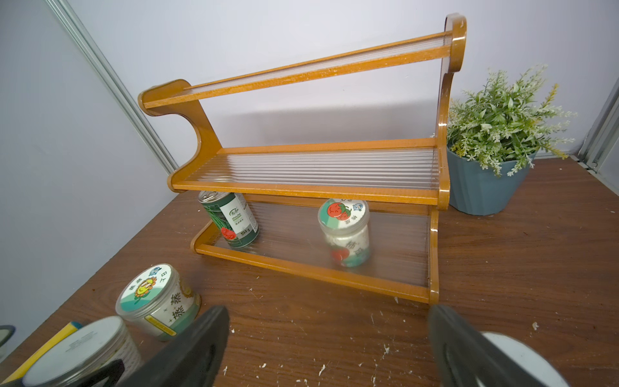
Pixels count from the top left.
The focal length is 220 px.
1. Need depth of the green can @ (229, 210) from the camera. (in mm)
415
2. Before I go further, how long is the green can @ (229, 210)? (in mm)
125
3. Estimate the true distance between the sunflower jar @ (157, 304) and the green can @ (229, 210). (in mm)
170
4. Say the depth of the sunflower jar @ (157, 304). (in mm)
327
